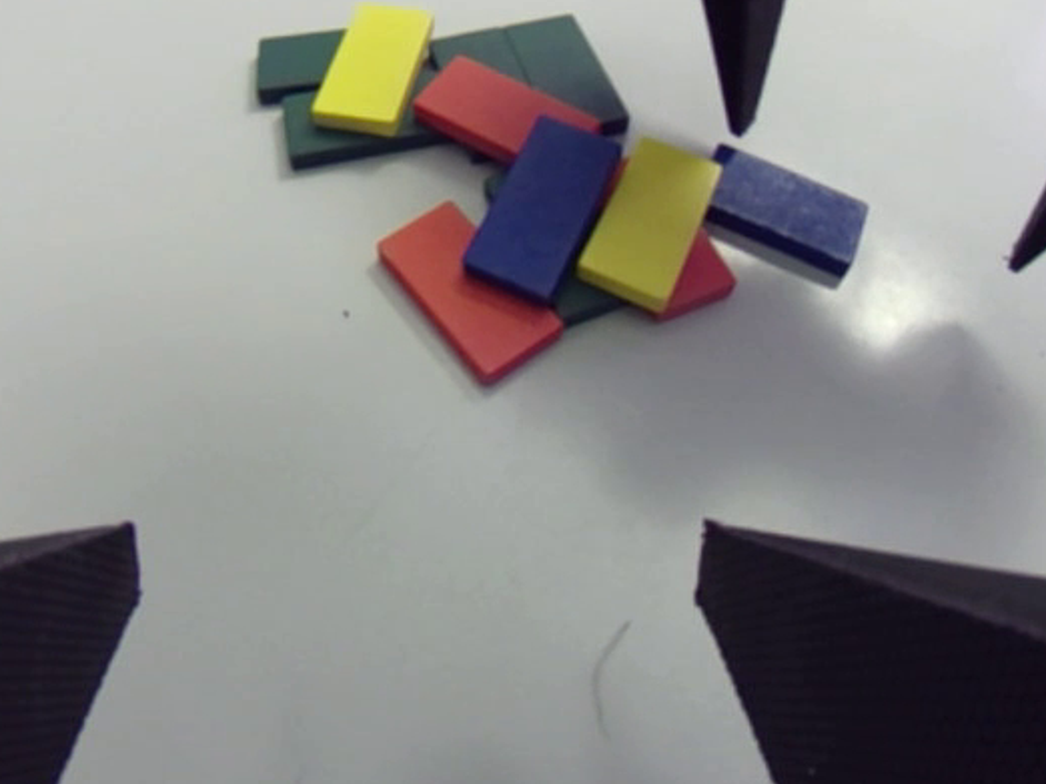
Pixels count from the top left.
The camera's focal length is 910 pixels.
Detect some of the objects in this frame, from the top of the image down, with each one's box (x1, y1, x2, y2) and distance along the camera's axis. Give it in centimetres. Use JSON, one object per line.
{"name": "yellow block", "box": [311, 4, 433, 136], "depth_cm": 22.4}
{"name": "dark green block", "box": [505, 16, 627, 134], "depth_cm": 23.4}
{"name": "dark green block", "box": [254, 30, 343, 104], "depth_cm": 23.8}
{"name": "red block", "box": [413, 56, 597, 164], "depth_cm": 22.0}
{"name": "dark green block", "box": [281, 90, 445, 170], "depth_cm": 22.3}
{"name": "blue block", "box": [465, 118, 619, 305], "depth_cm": 19.6}
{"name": "yellow block", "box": [577, 138, 721, 313], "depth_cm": 19.6}
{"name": "blue block", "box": [707, 144, 868, 279], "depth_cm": 20.6}
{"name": "red block", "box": [379, 203, 563, 383], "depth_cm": 19.4}
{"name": "red block", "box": [653, 231, 735, 321], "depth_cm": 19.8}

